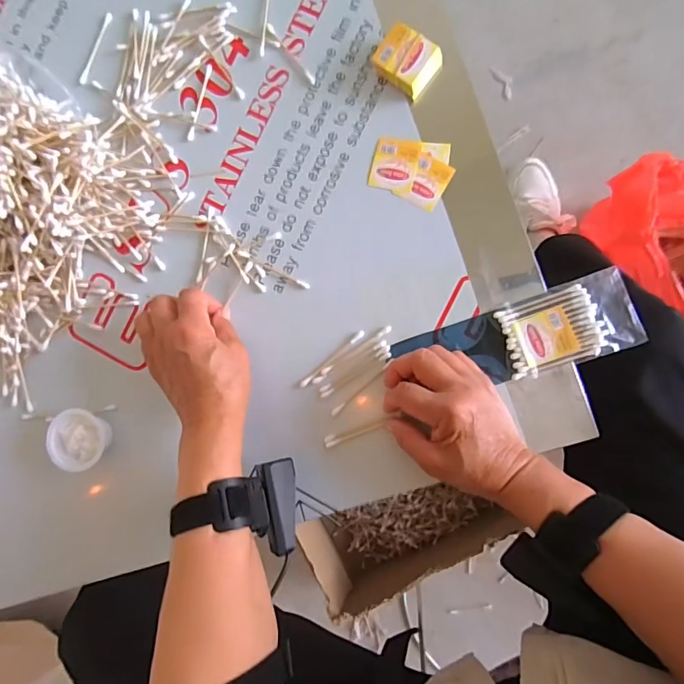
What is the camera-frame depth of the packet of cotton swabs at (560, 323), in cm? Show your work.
Opposite edges: (505, 348), (632, 303)
Physical size parallel to the image plane ≈ 11.2 cm
Apparent size = √((632 − 505)² + (348 − 303)²) = 135 px
Focal length ≈ 460 px
Depth = focal length × physical size / apparent size = 460 × 11.2 / 135 = 38.2 cm
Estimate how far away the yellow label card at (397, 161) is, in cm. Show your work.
Opposite edges: (401, 139), (389, 191)
Physical size parallel to the image plane ≈ 4.7 cm
Apparent size = √((401 − 389)² + (191 − 139)²) = 53 px
Depth = focal length × physical size / apparent size = 460 × 4.7 / 53 = 40.8 cm
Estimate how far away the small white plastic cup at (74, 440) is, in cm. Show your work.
Opposite edges: (45, 439), (111, 439)
Physical size parallel to the image plane ≈ 6.2 cm
Apparent size = 111 − 45 = 66 px
Depth = focal length × physical size / apparent size = 460 × 6.2 / 66 = 43.2 cm
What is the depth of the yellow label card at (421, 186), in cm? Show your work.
Opposite edges: (437, 159), (411, 203)
Physical size parallel to the image plane ≈ 4.5 cm
Apparent size = √((437 − 411)² + (203 − 159)²) = 51 px
Depth = focal length × physical size / apparent size = 460 × 4.5 / 51 = 40.6 cm
